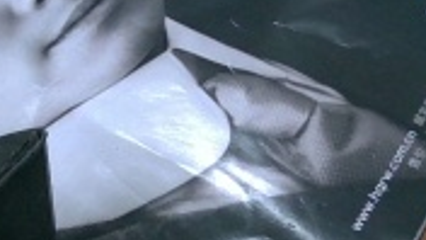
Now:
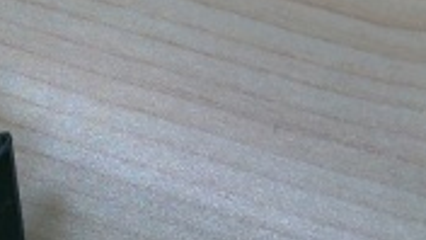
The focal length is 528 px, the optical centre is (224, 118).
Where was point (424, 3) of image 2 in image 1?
out of view
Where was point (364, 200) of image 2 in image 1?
out of view
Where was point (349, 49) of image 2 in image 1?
out of view
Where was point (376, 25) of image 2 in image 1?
out of view
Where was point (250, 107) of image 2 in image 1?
out of view
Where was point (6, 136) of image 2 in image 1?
on the gripper
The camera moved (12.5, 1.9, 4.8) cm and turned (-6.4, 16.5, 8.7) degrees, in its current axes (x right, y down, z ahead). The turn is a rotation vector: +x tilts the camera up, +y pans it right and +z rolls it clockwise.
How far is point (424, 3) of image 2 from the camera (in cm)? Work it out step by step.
In image 1: out of view, so can't triangulate
Estimated depth ≈ 11.6 cm
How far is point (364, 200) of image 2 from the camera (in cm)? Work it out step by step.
In image 1: out of view, so can't triangulate
Estimated depth ≈ 10.0 cm
